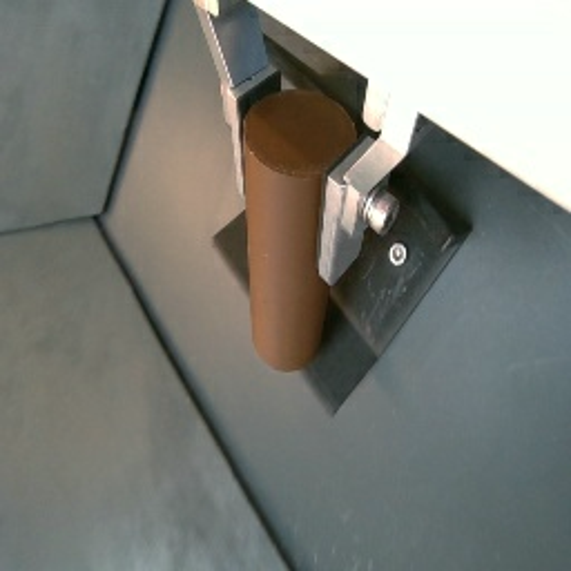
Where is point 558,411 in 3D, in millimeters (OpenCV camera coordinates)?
(141, 48, 174)

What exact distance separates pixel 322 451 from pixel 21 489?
0.836ft

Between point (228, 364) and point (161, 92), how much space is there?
19.1cm

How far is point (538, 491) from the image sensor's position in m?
0.182

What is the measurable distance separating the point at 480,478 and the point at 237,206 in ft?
0.693

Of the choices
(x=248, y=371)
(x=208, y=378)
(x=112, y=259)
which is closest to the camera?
(x=248, y=371)

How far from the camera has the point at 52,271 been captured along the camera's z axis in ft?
1.175

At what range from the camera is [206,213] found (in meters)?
0.294

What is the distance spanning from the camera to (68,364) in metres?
0.325

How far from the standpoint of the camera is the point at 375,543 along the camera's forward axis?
0.775 ft

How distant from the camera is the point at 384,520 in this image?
0.231 metres

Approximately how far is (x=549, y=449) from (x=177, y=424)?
10.38 inches

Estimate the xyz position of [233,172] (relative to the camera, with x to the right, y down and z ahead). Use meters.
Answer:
(-0.036, -0.066, 0.273)

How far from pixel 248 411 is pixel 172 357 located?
0.094 metres

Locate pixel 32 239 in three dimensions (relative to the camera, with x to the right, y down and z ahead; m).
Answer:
(-0.266, -0.037, 0.371)

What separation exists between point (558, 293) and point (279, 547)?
235mm

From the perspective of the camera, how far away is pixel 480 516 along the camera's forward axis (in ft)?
0.651

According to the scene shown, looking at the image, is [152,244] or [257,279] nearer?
[257,279]

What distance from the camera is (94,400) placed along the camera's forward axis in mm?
314

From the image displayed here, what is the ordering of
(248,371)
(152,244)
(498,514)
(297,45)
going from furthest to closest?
(152,244) > (248,371) > (297,45) > (498,514)

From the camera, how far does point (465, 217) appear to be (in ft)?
0.621

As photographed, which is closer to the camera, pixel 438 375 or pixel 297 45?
pixel 438 375

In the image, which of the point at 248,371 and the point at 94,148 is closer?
the point at 248,371
